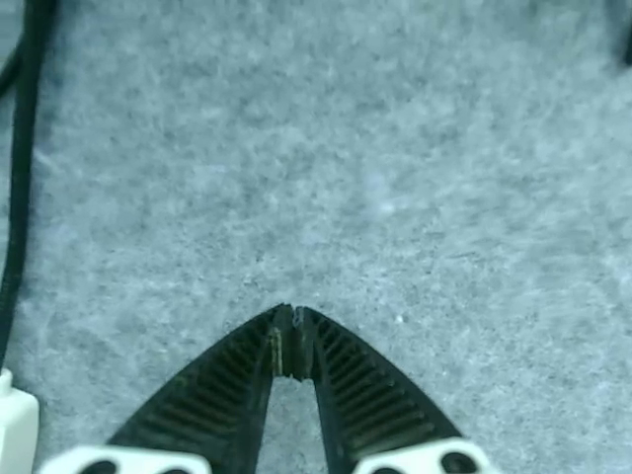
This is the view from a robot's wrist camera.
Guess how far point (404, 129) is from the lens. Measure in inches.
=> Depth: 5.0 in.
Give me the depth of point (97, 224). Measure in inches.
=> It's about 5.4 in away.
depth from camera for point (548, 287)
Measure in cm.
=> 13.4 cm.
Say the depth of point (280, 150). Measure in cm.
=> About 12.9 cm from the camera.
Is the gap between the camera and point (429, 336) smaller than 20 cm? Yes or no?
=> Yes
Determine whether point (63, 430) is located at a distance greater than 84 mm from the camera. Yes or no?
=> Yes
